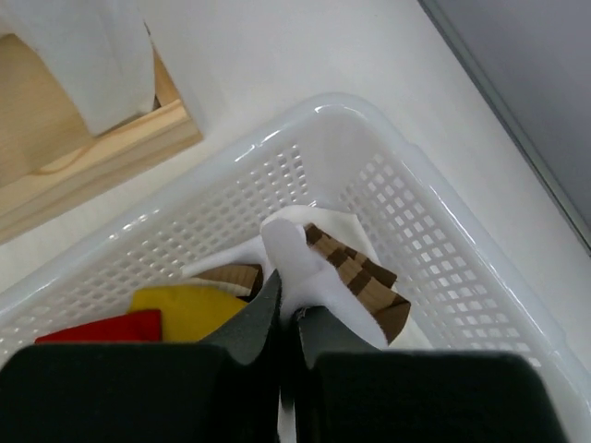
nearest pick (the point at (174, 159), the point at (49, 397)) ... The point at (49, 397).
the point at (564, 196) range from camera ... 13.0 inches.
farther of the point at (87, 42) and the point at (152, 231) ... The point at (152, 231).
depth reading for the point at (144, 175) ... 12.7 inches.
lens-to-point at (450, 94) distance ... 13.3 inches.
